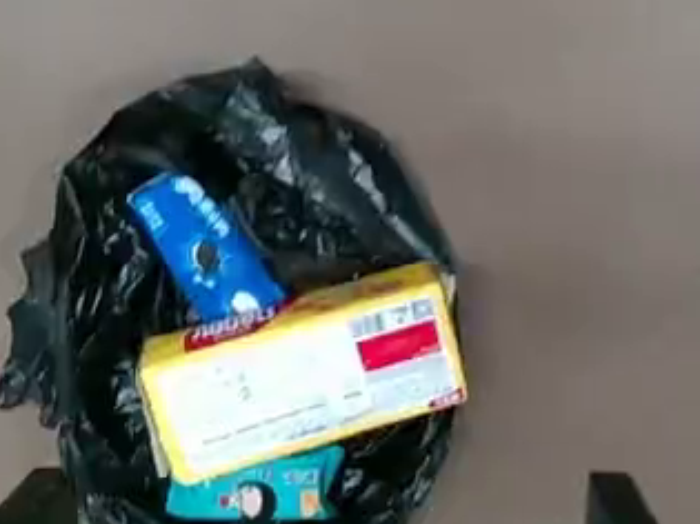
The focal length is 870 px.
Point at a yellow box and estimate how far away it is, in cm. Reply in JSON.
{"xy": [254, 387], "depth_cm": 55.6}
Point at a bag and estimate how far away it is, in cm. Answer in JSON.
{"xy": [318, 187], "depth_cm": 54.0}
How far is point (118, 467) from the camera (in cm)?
63.0
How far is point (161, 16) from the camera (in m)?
0.597
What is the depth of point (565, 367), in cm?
66.3
